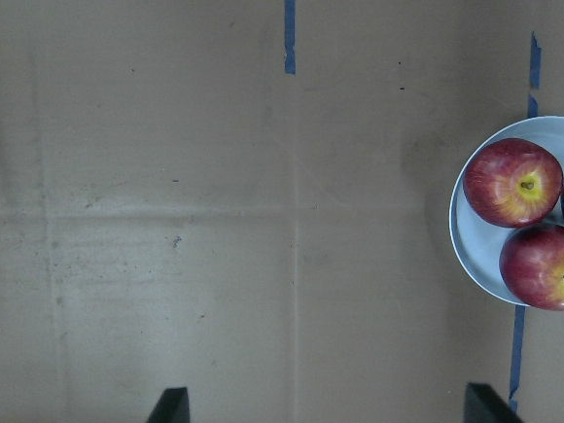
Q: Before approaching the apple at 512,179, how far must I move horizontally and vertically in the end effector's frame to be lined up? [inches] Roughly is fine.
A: 7 to the right and 3 up
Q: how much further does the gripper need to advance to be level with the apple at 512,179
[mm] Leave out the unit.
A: 225
